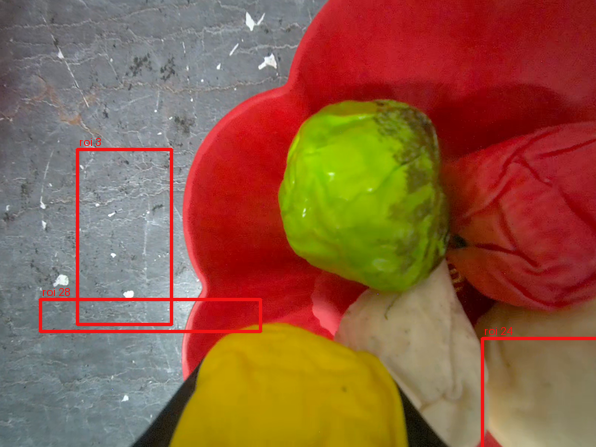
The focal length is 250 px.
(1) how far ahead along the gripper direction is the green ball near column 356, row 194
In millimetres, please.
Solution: around 13 mm
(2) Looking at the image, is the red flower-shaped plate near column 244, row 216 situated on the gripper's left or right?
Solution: left
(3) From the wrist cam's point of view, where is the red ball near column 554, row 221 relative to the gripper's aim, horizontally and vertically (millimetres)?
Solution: right: 86 mm, up: 52 mm
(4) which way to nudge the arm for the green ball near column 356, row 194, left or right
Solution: right
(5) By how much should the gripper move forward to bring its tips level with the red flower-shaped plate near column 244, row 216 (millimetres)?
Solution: around 52 mm
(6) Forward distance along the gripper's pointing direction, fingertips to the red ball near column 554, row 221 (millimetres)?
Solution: around 10 mm
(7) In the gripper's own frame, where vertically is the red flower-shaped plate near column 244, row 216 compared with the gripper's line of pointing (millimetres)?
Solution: up: 34 mm
